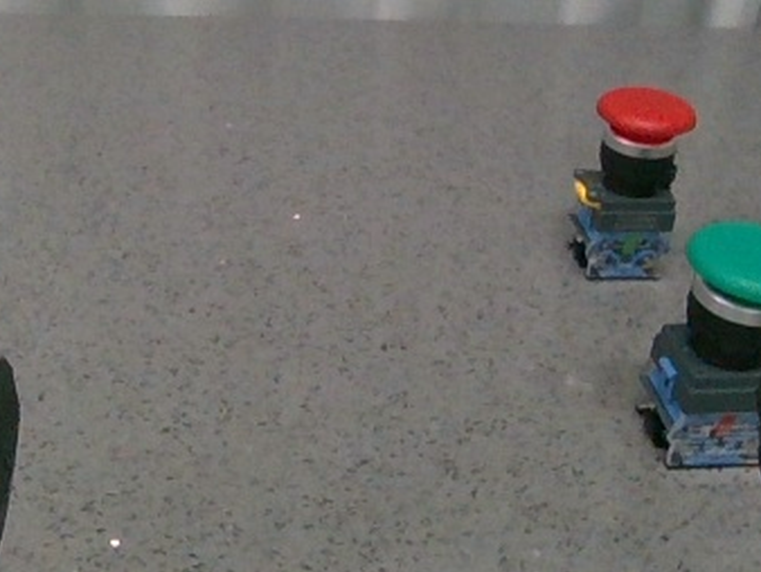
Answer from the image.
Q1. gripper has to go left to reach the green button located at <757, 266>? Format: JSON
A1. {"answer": false}

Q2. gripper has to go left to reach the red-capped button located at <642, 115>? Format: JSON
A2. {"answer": false}

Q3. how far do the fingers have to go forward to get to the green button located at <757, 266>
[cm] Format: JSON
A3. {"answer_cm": 14.2}

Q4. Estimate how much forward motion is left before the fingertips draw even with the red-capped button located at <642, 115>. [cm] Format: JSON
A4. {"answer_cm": 24.4}

